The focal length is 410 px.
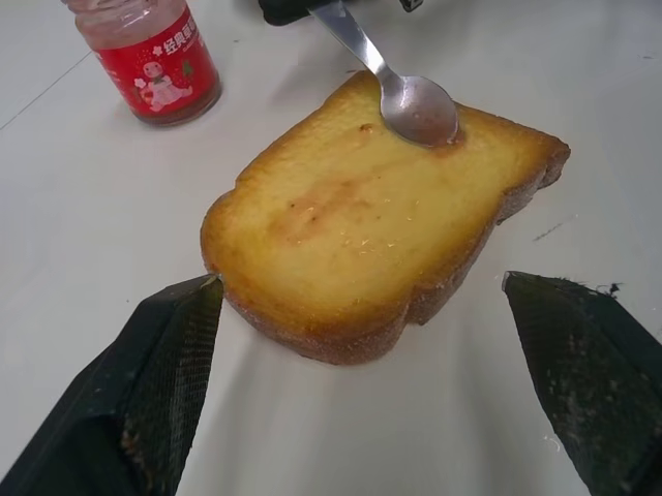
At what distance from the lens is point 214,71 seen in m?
0.245

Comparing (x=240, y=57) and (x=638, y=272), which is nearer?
(x=638, y=272)

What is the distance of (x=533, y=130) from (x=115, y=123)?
0.239 metres

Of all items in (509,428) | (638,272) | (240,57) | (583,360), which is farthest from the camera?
(240,57)

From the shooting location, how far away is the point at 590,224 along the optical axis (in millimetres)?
161

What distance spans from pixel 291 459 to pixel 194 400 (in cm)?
6.2

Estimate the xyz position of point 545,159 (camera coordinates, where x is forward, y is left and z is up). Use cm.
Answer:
(15.5, -8.4, 3.7)

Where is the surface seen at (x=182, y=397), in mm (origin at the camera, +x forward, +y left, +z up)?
(74, 27, -26)

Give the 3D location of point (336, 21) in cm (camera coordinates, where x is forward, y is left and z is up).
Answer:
(17.9, -0.4, 10.4)

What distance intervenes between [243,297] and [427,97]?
0.112m

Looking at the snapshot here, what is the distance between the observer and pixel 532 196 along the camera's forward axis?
0.558ft

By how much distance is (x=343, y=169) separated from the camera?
0.168 m

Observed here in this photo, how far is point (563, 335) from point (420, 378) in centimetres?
6.9

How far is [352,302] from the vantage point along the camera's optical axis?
134 millimetres

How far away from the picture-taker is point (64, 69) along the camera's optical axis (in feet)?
1.018

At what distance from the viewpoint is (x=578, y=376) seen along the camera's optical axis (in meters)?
0.070

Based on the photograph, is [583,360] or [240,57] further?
[240,57]

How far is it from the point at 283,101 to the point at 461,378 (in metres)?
0.182

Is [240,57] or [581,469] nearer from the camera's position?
[581,469]

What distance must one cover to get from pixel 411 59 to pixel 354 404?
0.201 metres

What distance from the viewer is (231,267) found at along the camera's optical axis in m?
0.150

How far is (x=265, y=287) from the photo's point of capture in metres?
0.142

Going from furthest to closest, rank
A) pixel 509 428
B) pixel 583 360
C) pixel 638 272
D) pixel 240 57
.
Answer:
pixel 240 57 → pixel 638 272 → pixel 509 428 → pixel 583 360
